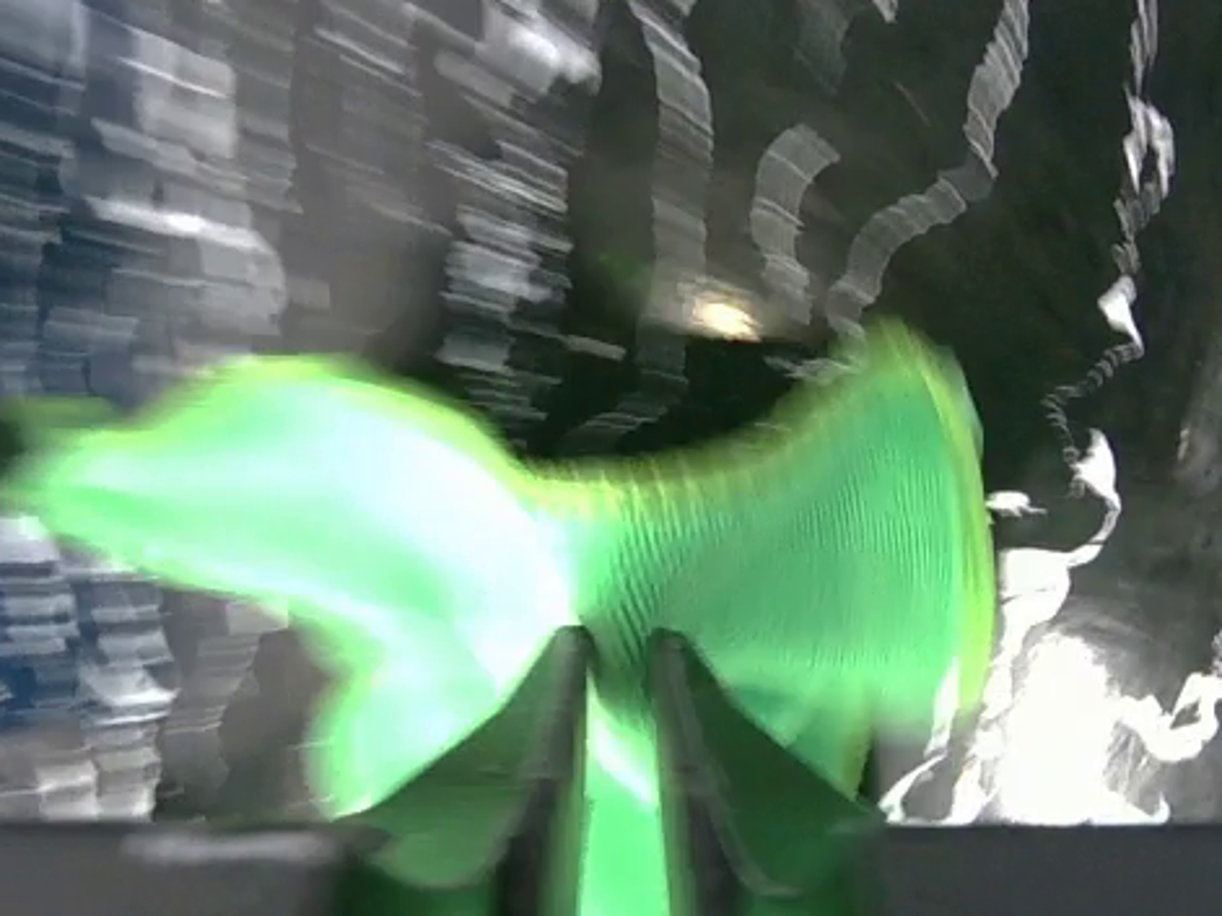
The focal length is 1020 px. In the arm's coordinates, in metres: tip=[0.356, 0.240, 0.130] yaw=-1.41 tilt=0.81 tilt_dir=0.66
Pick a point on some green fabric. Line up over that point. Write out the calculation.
Green fabric: at (813, 548)
Spot straight below the gripper: (693, 608)
Error right in the image ≈ 0.014 m
Error up in the image ≈ 0.008 m
Image right, in the arm's axes = (cos(yaw), sin(yaw)) = (cos(-1.41), sin(-1.41)) = (0.160, -0.987)
Image up, in the arm's axes = (-sin(yaw), cos(yaw)) = (0.987, 0.160)
Move = error right × image right + error up × image up = 0.014 × (0.160, -0.987) + 0.008 × (0.987, 0.160) = (0.010, -0.013) m
New position = tip + move = (0.356, 0.240) + (0.010, -0.013) = (0.366, 0.227) m
Distance to move = √(0.010² + (-0.013)²) = 0.016 m
Already lined up (within 0.02 m)? 0.016 < 0.02, so yes
